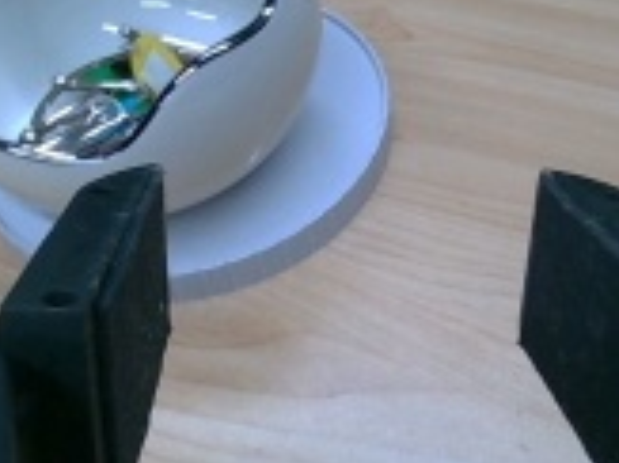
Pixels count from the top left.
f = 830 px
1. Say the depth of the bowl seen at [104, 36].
32.2cm.
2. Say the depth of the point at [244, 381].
26.5cm.
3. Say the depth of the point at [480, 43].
35.8cm.
